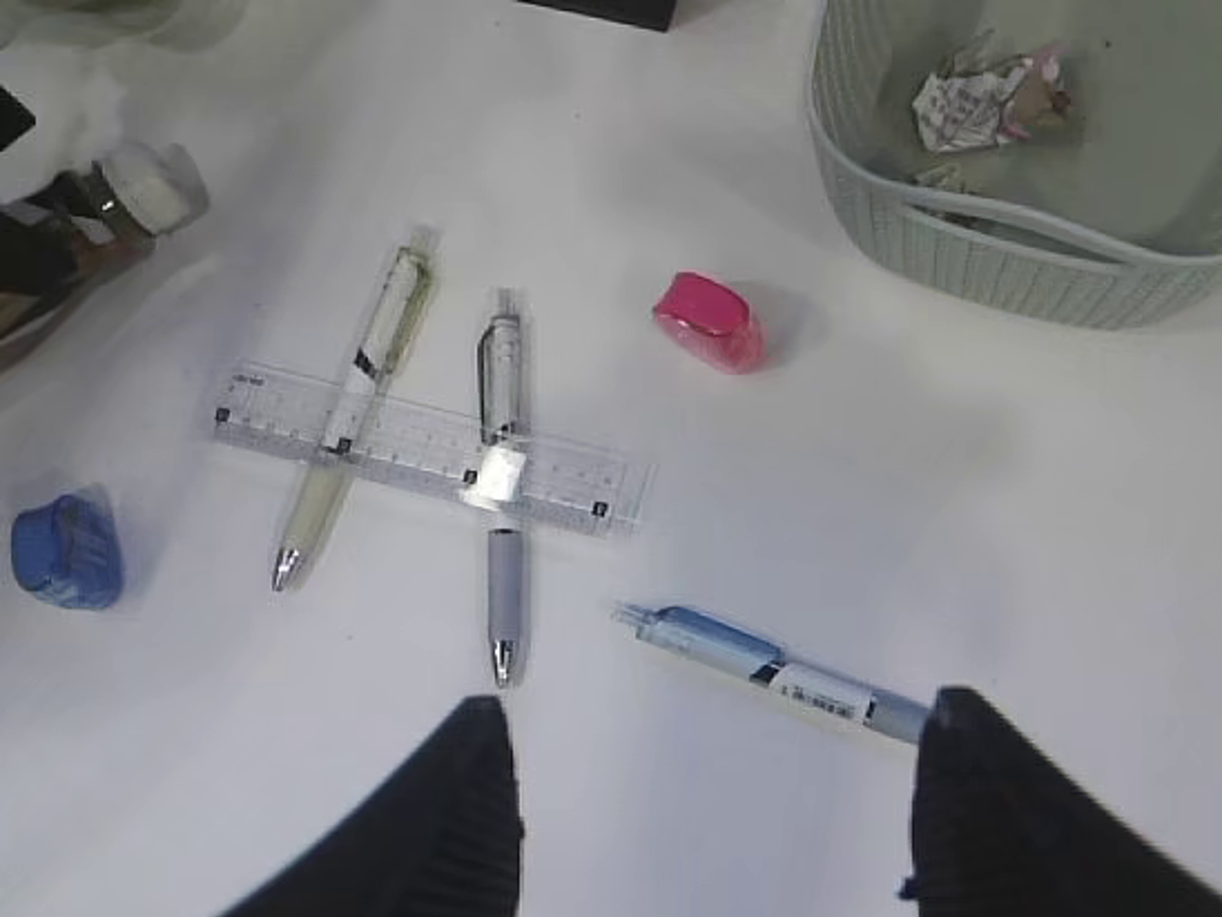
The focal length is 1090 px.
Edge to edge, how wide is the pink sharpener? I'd put it at 4.2 cm.
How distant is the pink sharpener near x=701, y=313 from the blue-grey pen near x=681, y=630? Looks like 11.0 cm.
